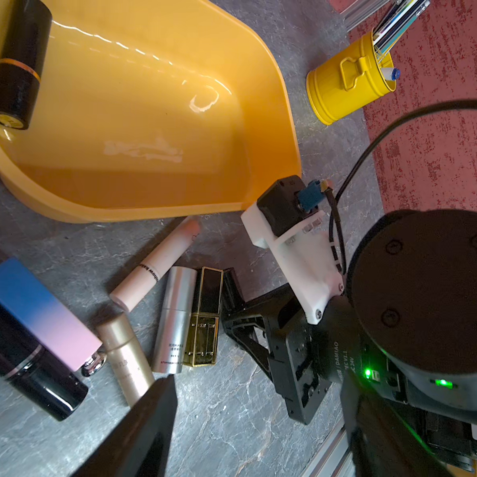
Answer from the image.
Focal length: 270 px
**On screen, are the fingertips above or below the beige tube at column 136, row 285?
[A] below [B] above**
[A]

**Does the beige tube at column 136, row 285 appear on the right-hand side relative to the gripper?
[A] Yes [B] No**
[B]

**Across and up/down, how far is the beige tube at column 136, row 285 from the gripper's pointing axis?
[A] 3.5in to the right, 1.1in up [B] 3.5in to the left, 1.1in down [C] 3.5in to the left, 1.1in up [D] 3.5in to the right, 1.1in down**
[B]

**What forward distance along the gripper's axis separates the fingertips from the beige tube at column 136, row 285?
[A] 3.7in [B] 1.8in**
[A]

